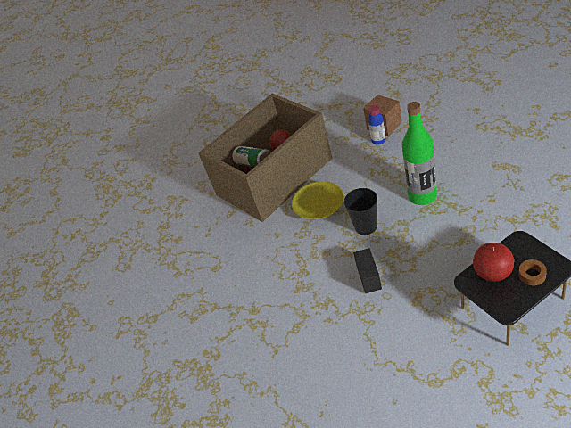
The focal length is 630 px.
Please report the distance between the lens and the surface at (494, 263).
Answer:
1.29 meters
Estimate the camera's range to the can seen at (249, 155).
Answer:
1.74 meters
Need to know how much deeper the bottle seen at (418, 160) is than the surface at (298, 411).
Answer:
0.21 meters
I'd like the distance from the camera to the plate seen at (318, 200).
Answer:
1.76 meters
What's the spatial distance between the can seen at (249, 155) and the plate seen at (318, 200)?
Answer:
0.23 meters
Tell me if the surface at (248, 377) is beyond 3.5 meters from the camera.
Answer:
no
